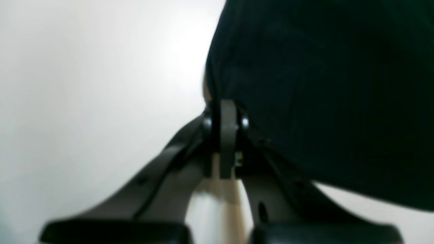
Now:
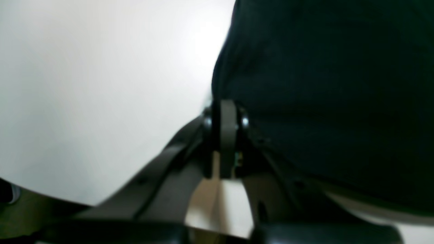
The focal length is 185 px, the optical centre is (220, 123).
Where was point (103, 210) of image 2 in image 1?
on the gripper
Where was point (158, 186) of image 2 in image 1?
on the gripper
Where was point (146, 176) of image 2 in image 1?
on the gripper
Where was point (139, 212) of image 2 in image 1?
on the gripper
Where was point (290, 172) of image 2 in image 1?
on the gripper
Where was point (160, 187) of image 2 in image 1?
on the gripper
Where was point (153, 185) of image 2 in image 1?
on the gripper
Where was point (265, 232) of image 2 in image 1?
on the gripper
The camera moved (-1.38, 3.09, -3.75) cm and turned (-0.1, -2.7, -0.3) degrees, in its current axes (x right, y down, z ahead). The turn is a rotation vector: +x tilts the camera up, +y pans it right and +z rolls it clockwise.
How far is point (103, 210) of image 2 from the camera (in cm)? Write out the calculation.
Match in image 1: it moves with the camera, so can't triangulate
Depth ~ 5.0 cm
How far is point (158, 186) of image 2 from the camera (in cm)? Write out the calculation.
Match in image 1: it moves with the camera, so can't triangulate
Depth ~ 5.9 cm
